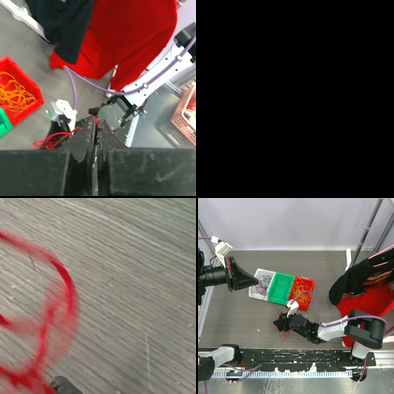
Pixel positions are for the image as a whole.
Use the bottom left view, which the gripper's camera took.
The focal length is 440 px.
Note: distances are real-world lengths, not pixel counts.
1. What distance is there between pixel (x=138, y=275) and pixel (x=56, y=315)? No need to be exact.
4 cm
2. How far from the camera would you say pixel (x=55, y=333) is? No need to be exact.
22 cm
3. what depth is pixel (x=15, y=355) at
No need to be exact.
22 cm
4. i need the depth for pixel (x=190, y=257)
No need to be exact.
22 cm
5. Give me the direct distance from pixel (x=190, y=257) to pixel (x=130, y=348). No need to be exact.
5 cm
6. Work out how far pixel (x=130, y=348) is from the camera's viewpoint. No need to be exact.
21 cm
